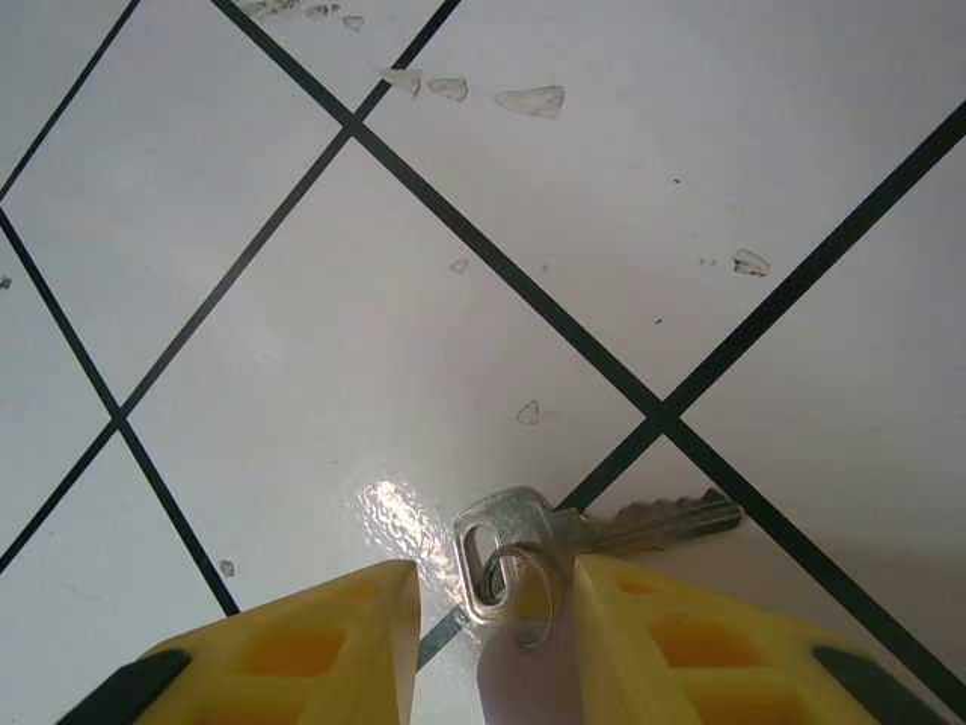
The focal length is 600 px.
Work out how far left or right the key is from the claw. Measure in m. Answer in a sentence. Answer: I'd say 0.005 m to the right.
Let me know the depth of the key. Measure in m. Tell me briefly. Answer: Looks like 0.114 m.
